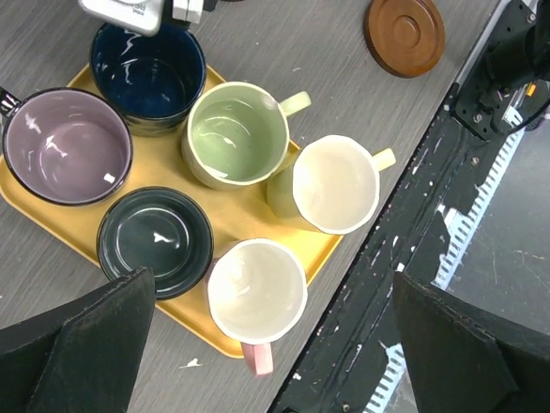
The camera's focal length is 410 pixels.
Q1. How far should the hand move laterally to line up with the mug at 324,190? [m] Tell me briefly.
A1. Looks like 0.044 meters to the right.

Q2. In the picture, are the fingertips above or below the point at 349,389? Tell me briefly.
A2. The fingertips appear above the point at 349,389 in the picture.

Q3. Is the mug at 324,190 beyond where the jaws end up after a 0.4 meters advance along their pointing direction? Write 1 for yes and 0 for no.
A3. 0

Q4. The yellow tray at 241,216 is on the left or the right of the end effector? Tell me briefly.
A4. Pretty sure it's left.

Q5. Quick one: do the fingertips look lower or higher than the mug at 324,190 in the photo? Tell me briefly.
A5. The fingertips are lower in the photo.

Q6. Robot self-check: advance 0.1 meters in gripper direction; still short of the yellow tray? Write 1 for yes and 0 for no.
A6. 1

